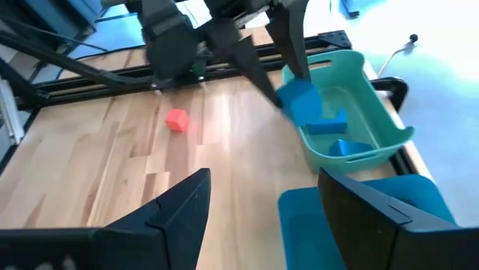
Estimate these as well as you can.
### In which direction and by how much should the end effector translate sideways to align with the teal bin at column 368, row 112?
7.9 inches to the right

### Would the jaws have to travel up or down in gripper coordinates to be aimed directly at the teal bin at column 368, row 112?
down

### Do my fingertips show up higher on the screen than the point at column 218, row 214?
yes

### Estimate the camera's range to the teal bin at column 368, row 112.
16.2 inches

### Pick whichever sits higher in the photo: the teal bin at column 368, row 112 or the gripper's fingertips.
the teal bin at column 368, row 112

